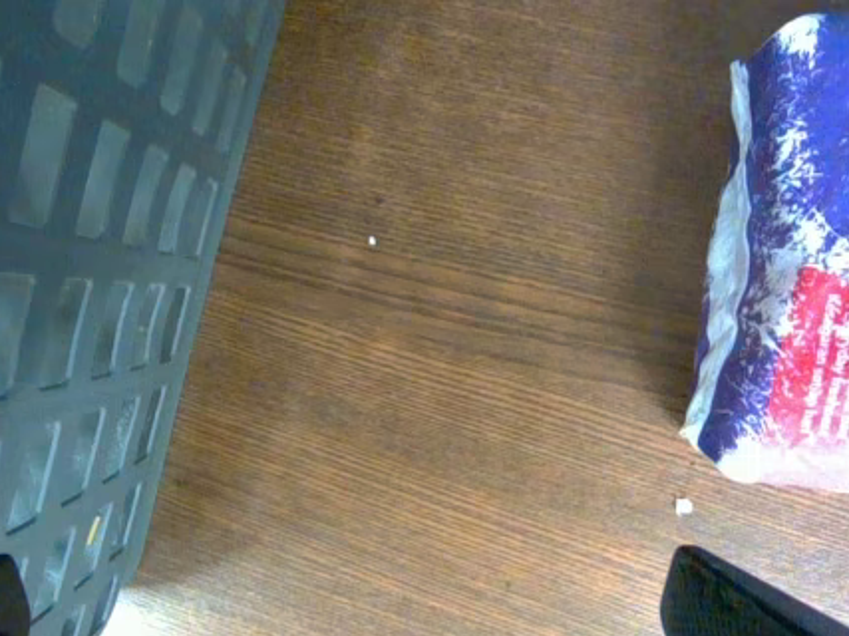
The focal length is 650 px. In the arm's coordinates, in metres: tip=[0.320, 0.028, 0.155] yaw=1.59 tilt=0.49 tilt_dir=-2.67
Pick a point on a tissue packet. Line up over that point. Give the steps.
Tissue packet: pixel (836, 406)
Going straight down, the gripper lands at: (442, 437)
Error right in the image ~ 0.112 m
Error up in the image ~ 0.021 m
Image right, in the arm's axes = (cos(yaw), sin(yaw)) = (cos(1.59), sin(1.59)) = (-0.019, 1.000)
Image up, in the arm's axes = (-sin(yaw), cos(yaw)) = (-1.000, -0.019)
Move = error right * image right + error up * image up = 0.112 * (-0.019, 1.000) + 0.021 * (-1.000, -0.019) = (-0.023, 0.112) m
New position = tip + move = (0.320, 0.028) + (-0.023, 0.112) = (0.297, 0.140) m
Distance to move = sqrt((-0.023)**2 + 0.112**2) = 0.114 m
Lined up already (within 0.02 m)? 0.114 >= 0.02, so no
